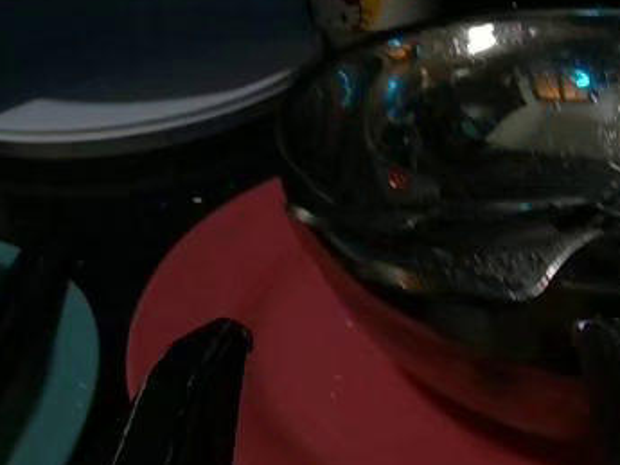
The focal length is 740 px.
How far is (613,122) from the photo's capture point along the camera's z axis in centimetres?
21.5

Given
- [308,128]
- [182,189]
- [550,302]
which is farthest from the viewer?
[182,189]

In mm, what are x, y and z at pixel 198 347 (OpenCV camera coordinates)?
(-14, 15, 96)

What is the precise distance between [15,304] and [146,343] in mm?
48

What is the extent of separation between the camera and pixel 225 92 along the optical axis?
40.2 cm

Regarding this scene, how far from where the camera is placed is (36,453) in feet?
0.63

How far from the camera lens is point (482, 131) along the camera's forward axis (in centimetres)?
21.5

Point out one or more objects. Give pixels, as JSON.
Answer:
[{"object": "steel bowl", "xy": [593, 225]}]

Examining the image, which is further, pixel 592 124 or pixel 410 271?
pixel 592 124

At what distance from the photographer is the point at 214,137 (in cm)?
39.5

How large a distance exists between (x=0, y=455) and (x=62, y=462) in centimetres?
1.9

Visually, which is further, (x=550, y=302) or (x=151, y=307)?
(x=151, y=307)

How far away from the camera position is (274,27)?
464 millimetres

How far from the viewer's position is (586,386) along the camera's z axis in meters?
0.10

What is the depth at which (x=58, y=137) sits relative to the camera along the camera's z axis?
382mm

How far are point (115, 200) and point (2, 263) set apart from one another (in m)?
0.09

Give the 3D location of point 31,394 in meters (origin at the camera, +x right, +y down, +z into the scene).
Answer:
(-0.080, 0.046, 0.213)

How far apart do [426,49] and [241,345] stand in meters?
0.15
